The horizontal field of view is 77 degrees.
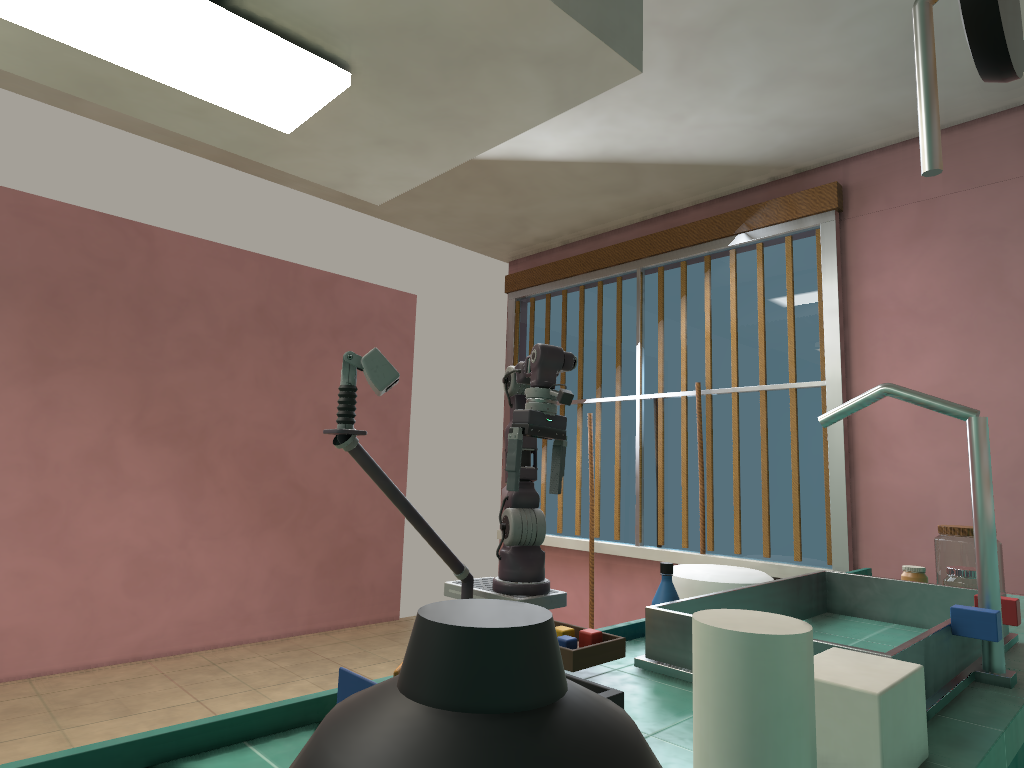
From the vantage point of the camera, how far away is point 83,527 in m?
3.891

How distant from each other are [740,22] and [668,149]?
0.866 metres

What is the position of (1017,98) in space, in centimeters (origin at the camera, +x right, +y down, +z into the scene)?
(201.0, -113.5, 255.9)

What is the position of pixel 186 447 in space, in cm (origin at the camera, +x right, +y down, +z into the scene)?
(-219.0, 42.7, 433.0)

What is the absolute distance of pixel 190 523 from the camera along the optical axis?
4311 mm

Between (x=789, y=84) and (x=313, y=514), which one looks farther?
(x=313, y=514)

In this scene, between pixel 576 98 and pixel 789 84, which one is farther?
pixel 789 84

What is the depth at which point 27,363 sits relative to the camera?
12.340 feet

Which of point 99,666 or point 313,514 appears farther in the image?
point 313,514

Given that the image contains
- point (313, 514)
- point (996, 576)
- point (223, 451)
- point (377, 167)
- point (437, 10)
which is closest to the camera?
point (996, 576)

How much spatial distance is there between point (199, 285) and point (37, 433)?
1.345 meters

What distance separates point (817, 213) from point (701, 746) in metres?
3.068

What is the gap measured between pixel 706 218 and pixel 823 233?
2.097 ft

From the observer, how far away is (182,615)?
4.234 metres

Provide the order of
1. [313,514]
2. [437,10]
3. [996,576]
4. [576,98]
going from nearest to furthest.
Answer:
[996,576], [437,10], [576,98], [313,514]

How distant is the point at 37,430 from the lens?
12.368ft

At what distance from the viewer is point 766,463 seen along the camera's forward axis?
10.279ft

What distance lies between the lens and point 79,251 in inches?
156.95

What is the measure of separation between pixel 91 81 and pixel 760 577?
9.945 feet

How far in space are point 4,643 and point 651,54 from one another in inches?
174.99

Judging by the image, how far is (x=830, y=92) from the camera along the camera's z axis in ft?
8.399

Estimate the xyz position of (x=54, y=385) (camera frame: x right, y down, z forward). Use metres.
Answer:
(-2.732, 0.009, 3.844)

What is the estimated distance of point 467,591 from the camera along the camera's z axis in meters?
1.369
